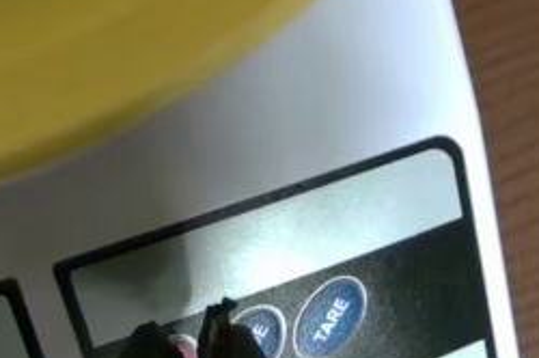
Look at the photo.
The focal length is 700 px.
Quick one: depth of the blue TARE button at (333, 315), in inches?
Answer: It's about 4.5 in away.
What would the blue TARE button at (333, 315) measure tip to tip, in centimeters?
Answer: Roughly 1.5 cm at its longest.
